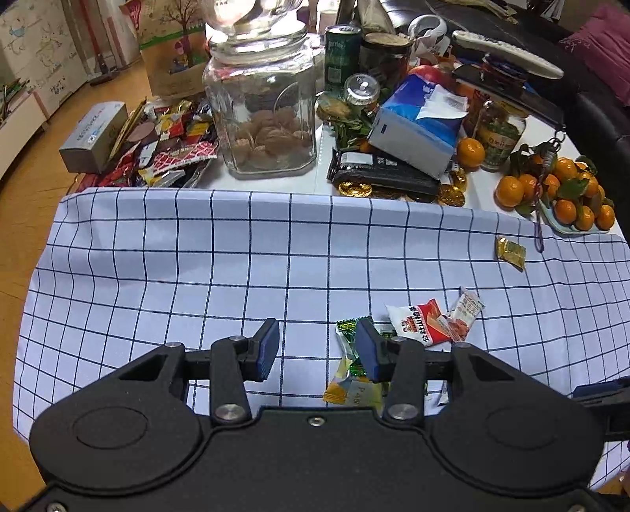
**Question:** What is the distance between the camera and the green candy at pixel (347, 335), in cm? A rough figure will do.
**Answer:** 24 centimetres

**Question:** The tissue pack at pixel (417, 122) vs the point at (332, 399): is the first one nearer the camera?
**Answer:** no

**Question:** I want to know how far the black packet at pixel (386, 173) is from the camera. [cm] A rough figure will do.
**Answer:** 33 centimetres

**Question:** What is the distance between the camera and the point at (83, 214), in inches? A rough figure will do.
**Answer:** 11 inches

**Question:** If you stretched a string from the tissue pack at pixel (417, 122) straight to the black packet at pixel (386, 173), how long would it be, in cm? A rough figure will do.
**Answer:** 7 centimetres

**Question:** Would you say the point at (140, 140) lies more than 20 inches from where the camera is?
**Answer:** no

